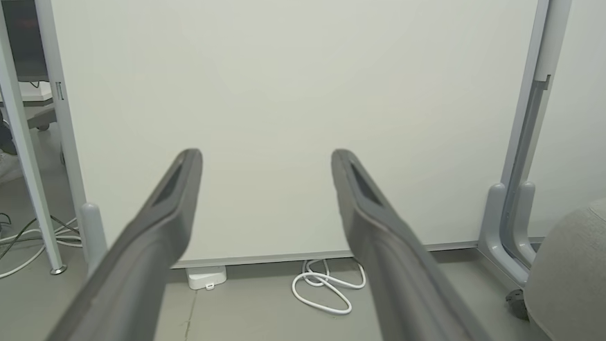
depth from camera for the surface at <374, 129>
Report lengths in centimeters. About 74.8 cm.
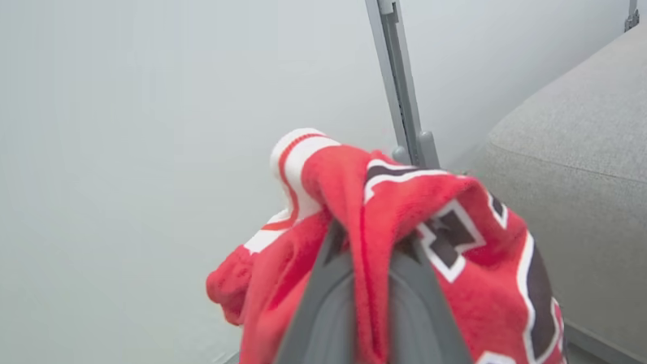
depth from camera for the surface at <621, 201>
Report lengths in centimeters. About 35.8 cm.
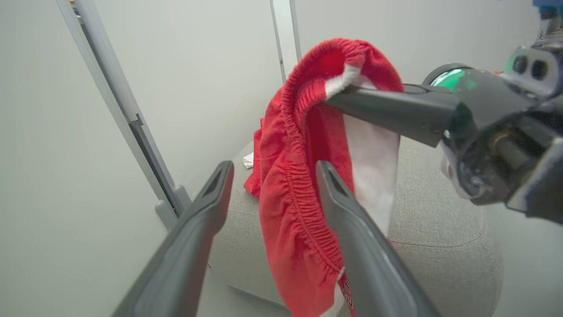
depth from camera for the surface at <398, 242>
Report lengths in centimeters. About 29.4 cm.
